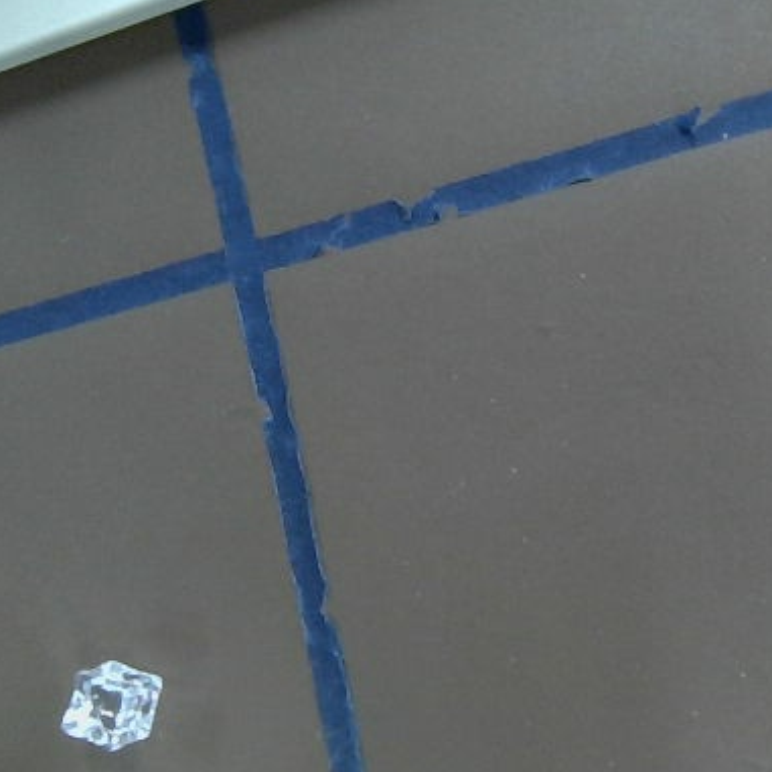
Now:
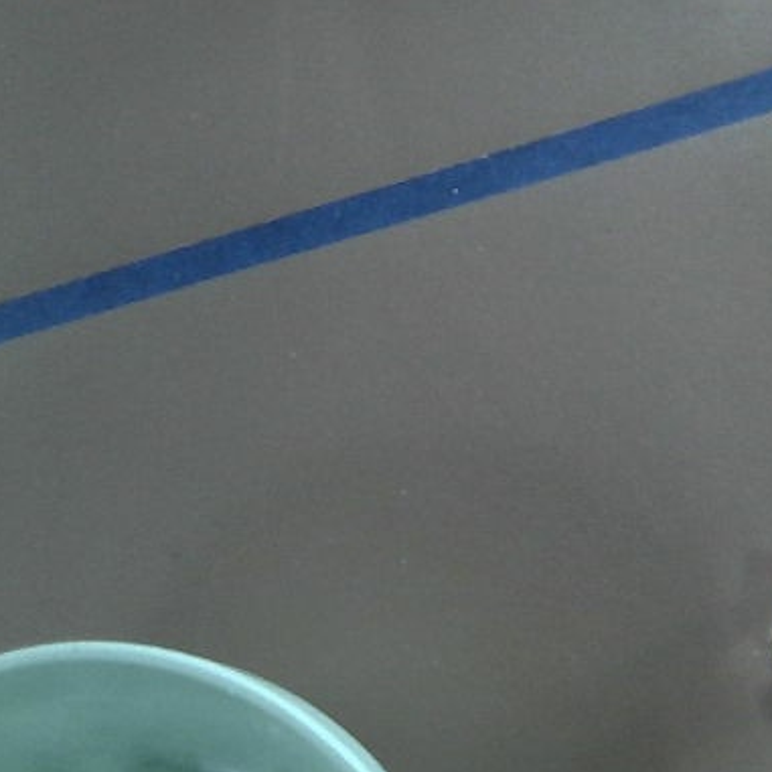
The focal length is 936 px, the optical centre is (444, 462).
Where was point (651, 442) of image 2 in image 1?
[21, 559]
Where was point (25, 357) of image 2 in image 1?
out of view
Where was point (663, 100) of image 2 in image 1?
[46, 299]
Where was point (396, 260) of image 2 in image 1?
out of view
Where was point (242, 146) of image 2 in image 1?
out of view
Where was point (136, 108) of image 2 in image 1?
out of view
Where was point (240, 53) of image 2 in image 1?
out of view
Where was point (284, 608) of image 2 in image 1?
out of view
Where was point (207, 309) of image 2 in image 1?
out of view
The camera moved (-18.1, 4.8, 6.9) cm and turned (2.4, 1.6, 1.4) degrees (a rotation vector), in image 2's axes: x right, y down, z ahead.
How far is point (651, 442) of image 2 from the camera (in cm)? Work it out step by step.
In image 1: (21, 559)
Lens distortion: small
Without the rotation = (21, 559) rotated by (-2.4, -1.6, -1.4) degrees = (-10, 611)
Disparity in x = -10 - 651 = -661 px
Pixels from centre = -10 - 444 = -454 px
Depth = (focal length · move right - pixels from centre · move ahead) / disparity = (936 · (-18.1) - (-454) · 6.9) / (-661) = (-16941.6 - (-3132.6)) / (-661) = -13809 / (-661) = 20.9 cm
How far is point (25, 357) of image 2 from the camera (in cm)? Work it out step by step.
In image 1: out of view, so can't triangulate
Estimated depth ≈ 23.5 cm
